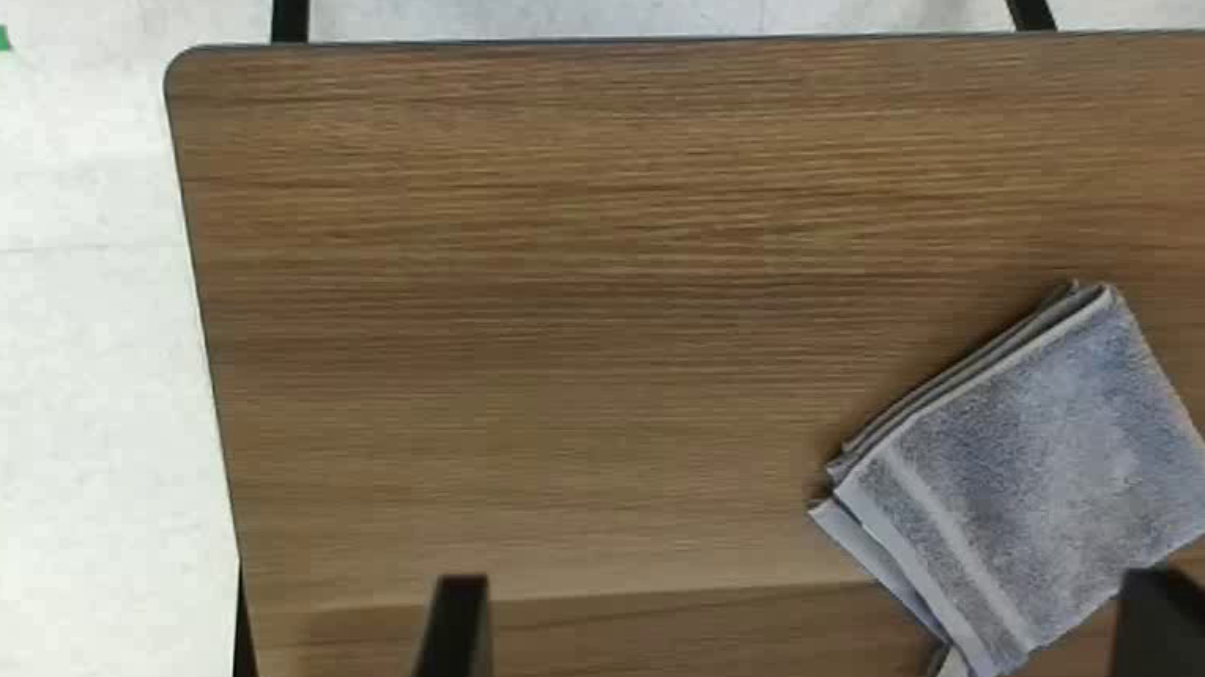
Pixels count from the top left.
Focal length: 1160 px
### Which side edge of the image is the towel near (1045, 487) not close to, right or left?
Left

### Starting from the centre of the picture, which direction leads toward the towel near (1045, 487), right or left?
Right

